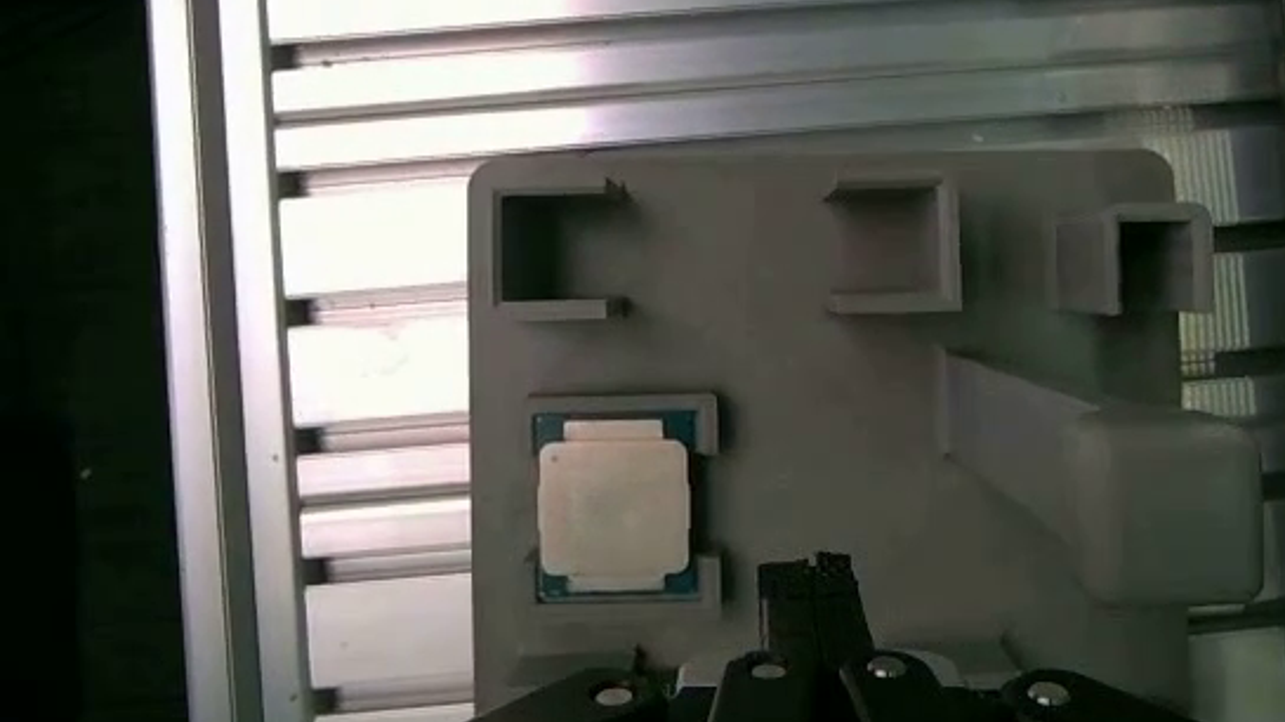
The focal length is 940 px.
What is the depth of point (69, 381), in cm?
110.5
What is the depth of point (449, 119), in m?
0.292
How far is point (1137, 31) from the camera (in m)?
0.298
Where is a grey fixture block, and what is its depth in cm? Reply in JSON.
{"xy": [1170, 239], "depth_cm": 26.2}
